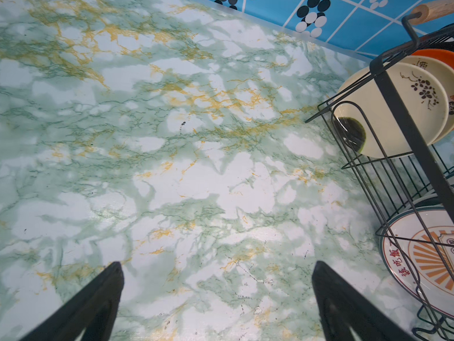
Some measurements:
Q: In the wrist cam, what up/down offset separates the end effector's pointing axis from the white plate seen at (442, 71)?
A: up: 7.0 cm
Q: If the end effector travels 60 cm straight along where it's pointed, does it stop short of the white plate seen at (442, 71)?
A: no
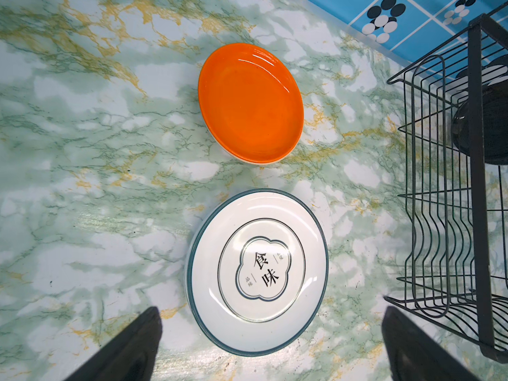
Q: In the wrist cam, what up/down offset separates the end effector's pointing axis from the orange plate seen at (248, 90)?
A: up: 6.1 cm
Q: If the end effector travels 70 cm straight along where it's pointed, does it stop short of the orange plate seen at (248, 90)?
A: no
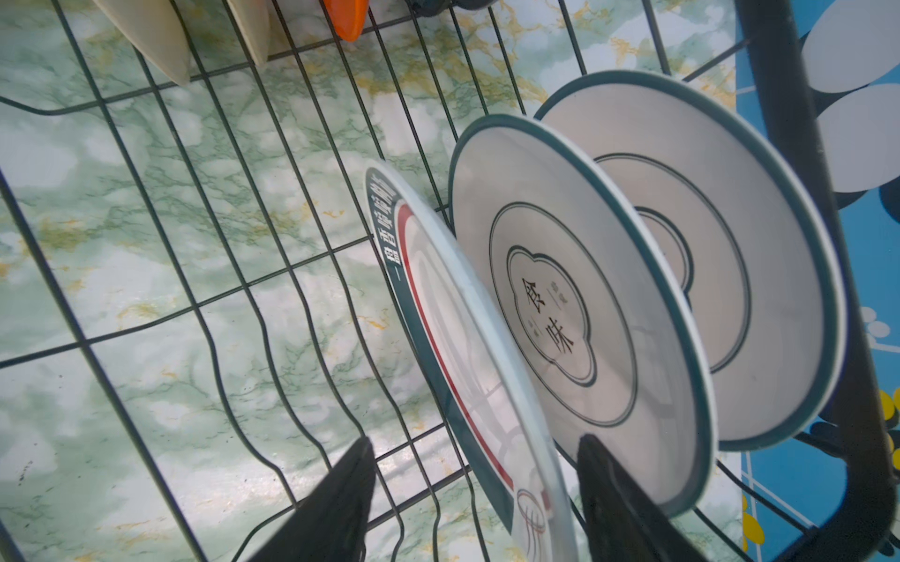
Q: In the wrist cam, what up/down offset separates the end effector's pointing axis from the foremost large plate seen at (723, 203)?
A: up: 6.1 cm
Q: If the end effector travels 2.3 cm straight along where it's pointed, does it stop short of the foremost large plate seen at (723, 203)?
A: yes
